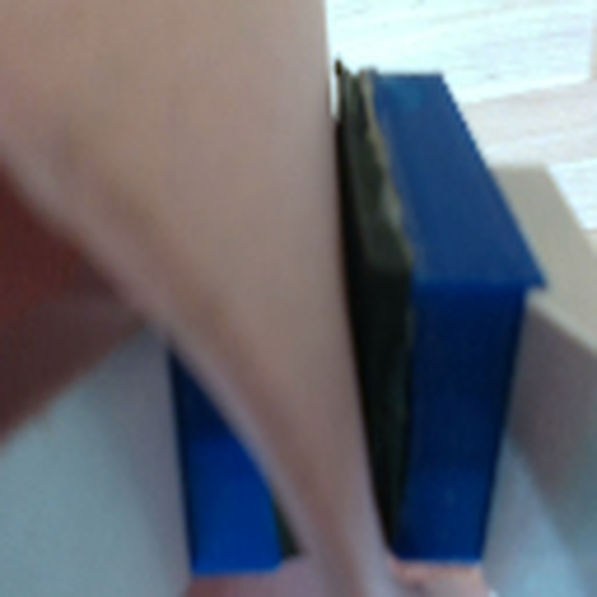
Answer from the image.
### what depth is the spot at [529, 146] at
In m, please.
0.310m.

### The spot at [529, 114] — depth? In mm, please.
302mm.

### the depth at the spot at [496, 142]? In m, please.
0.308m.

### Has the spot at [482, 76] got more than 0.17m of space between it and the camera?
Yes.

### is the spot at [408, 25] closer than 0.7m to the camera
Yes.

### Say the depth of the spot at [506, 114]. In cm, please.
30.1cm.

